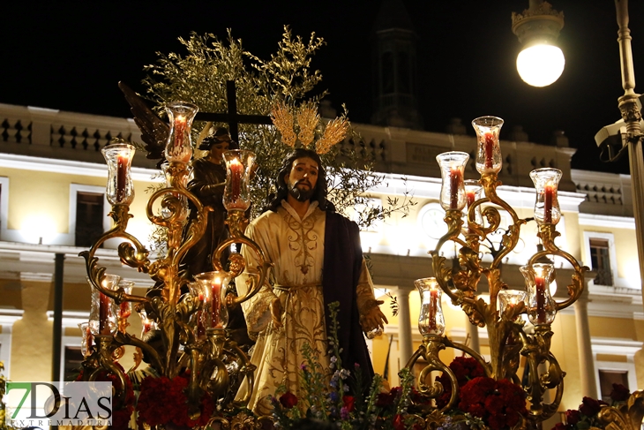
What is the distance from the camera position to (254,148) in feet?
44.6

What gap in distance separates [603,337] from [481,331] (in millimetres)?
4231

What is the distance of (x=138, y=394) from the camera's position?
5.98 metres

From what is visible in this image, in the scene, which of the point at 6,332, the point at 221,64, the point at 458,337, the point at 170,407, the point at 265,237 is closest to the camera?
the point at 170,407

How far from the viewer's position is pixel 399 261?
27922 millimetres

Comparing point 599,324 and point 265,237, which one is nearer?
point 265,237

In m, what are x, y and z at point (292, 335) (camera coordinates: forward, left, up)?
(6.75, 0.19, -0.78)

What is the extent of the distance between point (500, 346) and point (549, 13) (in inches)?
135

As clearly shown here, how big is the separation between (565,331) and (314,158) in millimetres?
24714

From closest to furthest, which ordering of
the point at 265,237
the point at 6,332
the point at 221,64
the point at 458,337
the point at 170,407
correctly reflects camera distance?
the point at 170,407 → the point at 265,237 → the point at 221,64 → the point at 6,332 → the point at 458,337

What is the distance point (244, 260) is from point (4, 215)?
2078 centimetres

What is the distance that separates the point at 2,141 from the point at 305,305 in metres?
21.5

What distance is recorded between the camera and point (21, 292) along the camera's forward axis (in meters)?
25.8

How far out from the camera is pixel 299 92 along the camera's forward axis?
15102 mm

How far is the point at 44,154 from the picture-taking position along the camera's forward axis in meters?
26.7

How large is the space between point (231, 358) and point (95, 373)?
2.66 ft

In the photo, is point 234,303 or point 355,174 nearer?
point 234,303

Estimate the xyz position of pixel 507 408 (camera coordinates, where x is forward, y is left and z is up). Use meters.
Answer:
(6.04, -1.08, -1.13)

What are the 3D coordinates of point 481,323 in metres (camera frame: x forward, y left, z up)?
(6.85, -1.05, -0.72)

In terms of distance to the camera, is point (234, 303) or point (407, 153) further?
point (407, 153)

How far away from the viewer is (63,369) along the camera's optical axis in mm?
25406

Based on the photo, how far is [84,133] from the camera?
27453mm

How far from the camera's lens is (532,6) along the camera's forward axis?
8.98 m
